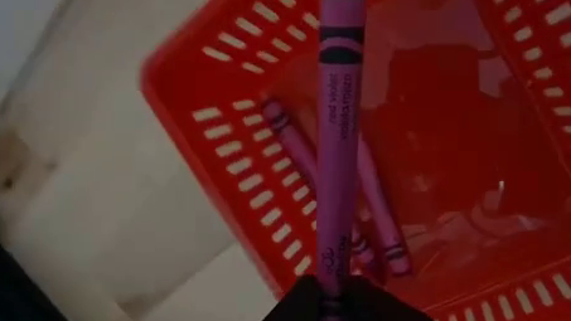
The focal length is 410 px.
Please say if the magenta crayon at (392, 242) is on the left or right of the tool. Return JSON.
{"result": "right"}
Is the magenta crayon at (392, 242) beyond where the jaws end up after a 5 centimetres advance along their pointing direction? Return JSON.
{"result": true}
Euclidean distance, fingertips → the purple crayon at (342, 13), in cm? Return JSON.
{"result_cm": 6.7}
